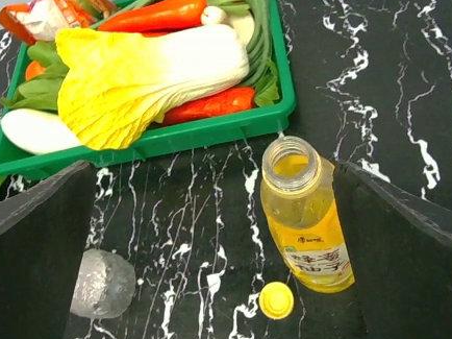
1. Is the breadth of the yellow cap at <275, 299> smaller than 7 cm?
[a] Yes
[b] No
a
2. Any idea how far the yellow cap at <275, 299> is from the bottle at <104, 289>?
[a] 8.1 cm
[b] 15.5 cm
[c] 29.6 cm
b
